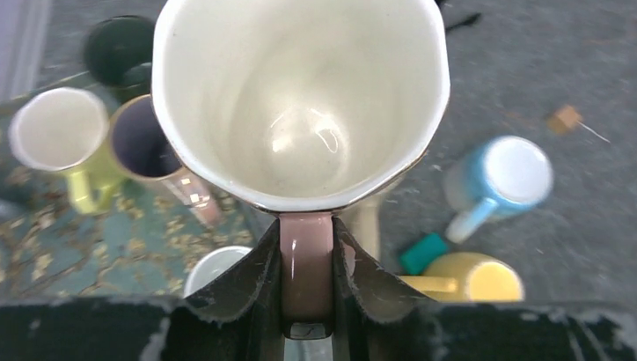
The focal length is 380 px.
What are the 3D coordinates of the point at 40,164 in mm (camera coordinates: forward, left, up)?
(334, 249, 15)

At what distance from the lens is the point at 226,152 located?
0.13 metres

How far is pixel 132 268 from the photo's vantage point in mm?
421

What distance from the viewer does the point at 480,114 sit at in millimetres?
506

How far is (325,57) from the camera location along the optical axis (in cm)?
14.4

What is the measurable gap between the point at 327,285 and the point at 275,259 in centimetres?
2.3

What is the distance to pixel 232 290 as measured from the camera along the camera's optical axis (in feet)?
0.27

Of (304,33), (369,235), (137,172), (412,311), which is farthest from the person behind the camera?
(369,235)

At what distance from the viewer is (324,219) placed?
0.378ft

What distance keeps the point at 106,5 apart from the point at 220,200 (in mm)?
323

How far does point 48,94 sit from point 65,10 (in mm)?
238

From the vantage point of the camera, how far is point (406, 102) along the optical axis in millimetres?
123

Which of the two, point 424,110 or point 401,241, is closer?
point 424,110

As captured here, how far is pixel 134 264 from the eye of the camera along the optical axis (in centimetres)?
42.2

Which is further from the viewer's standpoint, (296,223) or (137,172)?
(137,172)

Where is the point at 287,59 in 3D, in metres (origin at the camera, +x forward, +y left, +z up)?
(0.144, 0.012, 0.046)

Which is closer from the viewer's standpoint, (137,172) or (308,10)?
(308,10)

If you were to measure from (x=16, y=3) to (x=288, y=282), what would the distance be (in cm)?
66.5

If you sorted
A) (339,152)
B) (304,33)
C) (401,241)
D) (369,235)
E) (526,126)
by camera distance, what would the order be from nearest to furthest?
(304,33)
(339,152)
(369,235)
(401,241)
(526,126)

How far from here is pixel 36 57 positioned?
19.47 inches

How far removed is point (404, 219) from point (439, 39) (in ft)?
1.22

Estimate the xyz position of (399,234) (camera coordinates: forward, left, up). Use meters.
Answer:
(0.457, -0.097, -0.065)

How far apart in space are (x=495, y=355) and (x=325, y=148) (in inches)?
5.40
